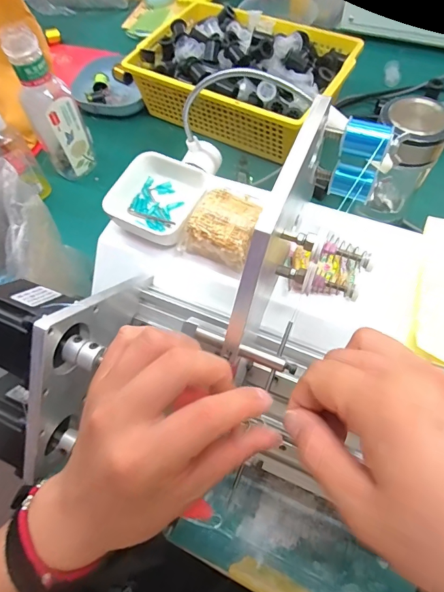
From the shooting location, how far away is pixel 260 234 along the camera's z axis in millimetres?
216

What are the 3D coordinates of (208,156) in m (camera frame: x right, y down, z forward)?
(-0.015, -0.143, 0.405)

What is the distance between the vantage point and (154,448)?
0.623 ft

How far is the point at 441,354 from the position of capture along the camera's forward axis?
12.11 inches

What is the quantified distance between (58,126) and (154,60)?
20.2 centimetres

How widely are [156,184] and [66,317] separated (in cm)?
17.8

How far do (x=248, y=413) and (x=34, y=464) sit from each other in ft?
0.556

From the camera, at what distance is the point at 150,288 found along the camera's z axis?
1.193ft

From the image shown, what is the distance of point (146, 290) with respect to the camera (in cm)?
36.0

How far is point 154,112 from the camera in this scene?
664 millimetres

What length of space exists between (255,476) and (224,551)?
0.227 ft

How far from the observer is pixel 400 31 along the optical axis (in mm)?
753

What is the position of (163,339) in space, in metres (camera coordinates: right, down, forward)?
(-0.032, 0.023, 0.213)

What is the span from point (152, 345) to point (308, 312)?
16.4 cm

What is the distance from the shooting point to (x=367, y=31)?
75.1 cm

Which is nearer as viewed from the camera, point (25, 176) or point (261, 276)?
point (261, 276)

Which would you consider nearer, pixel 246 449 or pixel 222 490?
pixel 246 449

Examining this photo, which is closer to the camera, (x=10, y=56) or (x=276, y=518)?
(x=276, y=518)

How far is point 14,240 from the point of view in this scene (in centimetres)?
34.6

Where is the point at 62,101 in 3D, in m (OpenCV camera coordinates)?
(-0.207, -0.252, 0.508)

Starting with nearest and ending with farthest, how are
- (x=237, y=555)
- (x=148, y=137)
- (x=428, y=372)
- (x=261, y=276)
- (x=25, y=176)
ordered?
(x=428, y=372) < (x=261, y=276) < (x=237, y=555) < (x=25, y=176) < (x=148, y=137)

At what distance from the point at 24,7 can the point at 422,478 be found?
0.728m

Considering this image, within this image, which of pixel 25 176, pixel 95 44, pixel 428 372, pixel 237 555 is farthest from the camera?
pixel 95 44
